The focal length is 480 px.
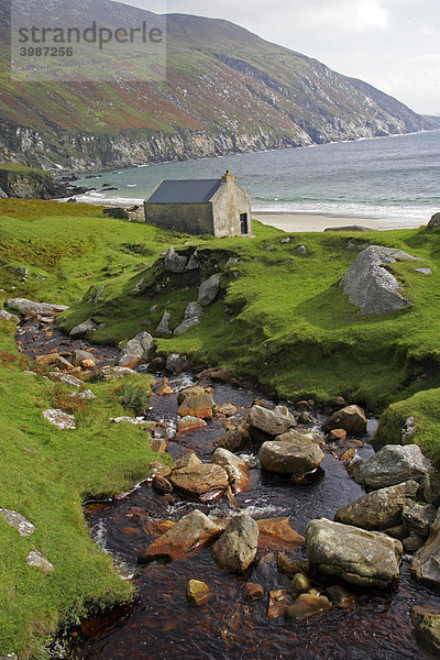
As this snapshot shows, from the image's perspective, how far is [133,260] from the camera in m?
58.1

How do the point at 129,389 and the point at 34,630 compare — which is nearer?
the point at 34,630

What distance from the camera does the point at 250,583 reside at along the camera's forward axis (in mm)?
12766

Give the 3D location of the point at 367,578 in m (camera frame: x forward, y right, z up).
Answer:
(12.27, 3.79, -6.35)

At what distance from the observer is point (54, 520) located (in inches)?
565

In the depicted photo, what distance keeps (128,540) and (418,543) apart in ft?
28.1

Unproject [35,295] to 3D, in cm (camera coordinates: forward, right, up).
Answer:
(5100, -1962, 369)

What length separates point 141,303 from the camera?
40.6 metres

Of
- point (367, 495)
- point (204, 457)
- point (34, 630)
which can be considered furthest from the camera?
point (204, 457)

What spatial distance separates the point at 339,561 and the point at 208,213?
5518 centimetres

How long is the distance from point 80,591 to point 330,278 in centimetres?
2566

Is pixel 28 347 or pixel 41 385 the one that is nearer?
pixel 41 385

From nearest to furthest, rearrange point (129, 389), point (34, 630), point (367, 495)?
1. point (34, 630)
2. point (367, 495)
3. point (129, 389)

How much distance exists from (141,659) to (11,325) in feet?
117

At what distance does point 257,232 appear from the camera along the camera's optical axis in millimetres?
69438

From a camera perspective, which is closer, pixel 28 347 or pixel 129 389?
pixel 129 389

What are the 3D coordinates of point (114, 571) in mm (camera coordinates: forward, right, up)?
(13195, -2895, -6653)

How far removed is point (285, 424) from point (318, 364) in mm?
5864

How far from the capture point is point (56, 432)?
1995 centimetres

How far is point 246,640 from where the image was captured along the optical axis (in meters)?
11.2

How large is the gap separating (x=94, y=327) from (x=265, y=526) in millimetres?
28198

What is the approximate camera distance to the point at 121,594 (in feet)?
40.7

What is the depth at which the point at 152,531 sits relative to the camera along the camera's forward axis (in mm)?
15141
